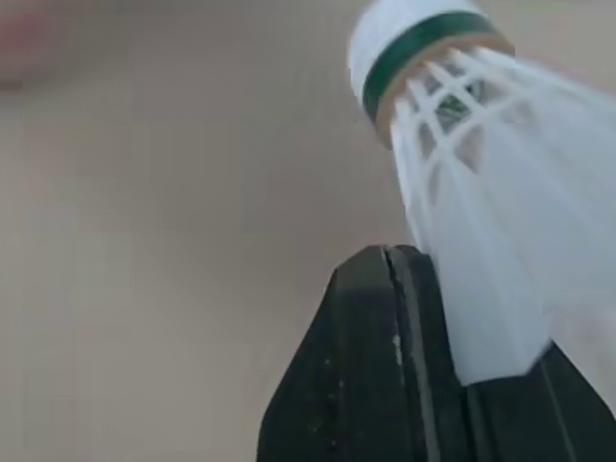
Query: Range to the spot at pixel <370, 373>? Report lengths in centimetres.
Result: 6.3 centimetres.
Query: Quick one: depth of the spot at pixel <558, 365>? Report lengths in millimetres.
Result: 63 millimetres.
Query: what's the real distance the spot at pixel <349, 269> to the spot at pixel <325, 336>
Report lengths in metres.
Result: 0.009 metres.
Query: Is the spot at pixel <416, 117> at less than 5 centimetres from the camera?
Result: No.
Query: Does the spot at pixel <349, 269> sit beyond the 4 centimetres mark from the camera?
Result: Yes.
